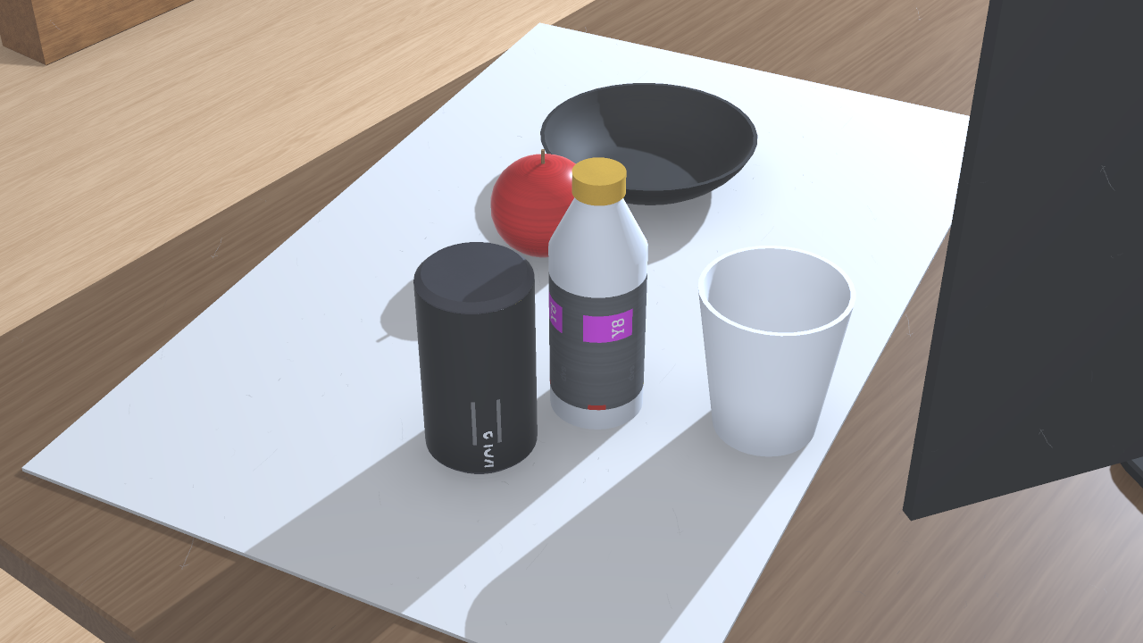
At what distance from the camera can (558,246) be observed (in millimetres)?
869

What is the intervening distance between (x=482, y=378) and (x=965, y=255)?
0.293 m

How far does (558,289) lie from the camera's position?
879 mm

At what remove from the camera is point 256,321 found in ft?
3.326

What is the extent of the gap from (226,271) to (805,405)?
1.380ft

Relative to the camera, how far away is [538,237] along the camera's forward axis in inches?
40.84

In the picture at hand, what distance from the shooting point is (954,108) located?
49.24 inches

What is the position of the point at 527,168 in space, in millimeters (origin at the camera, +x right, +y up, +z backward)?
(-30, 103, -1042)

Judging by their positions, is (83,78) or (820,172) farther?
(83,78)

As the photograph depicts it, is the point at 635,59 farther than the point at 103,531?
Yes

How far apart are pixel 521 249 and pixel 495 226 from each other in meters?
0.027

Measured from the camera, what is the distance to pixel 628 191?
108.0 cm

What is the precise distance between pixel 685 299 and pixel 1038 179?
406mm

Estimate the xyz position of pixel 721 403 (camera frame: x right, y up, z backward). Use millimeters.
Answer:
(86, -47, -897)

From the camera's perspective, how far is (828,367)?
0.872 m

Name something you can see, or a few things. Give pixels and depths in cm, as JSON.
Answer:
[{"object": "bottle", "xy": [597, 302], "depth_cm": 87.1}, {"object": "cup", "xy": [767, 367], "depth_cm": 85.5}]

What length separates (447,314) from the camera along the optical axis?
0.825 meters

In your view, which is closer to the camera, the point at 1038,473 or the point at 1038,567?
the point at 1038,473
